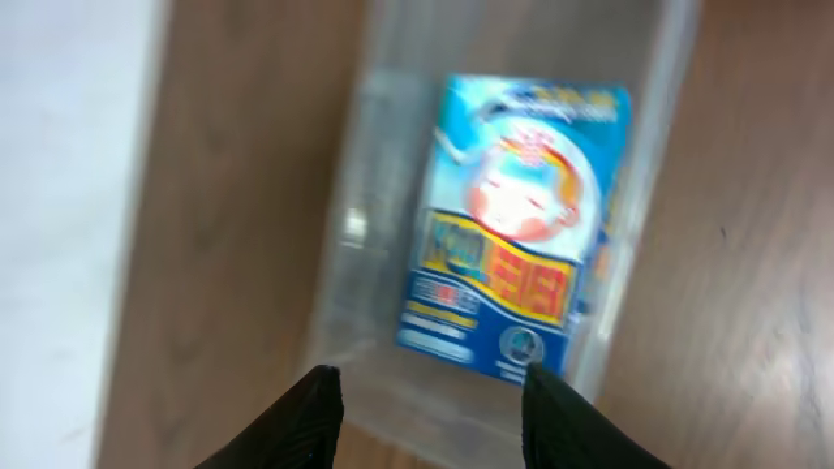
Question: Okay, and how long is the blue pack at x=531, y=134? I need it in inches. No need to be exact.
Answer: ~7 in

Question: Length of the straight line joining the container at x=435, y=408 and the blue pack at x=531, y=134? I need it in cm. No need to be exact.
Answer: ~19 cm

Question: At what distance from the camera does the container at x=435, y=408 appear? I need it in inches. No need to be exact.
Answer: ~12 in

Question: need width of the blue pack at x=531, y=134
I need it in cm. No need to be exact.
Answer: ~10 cm

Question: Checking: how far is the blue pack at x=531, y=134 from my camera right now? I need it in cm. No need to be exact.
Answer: ~24 cm

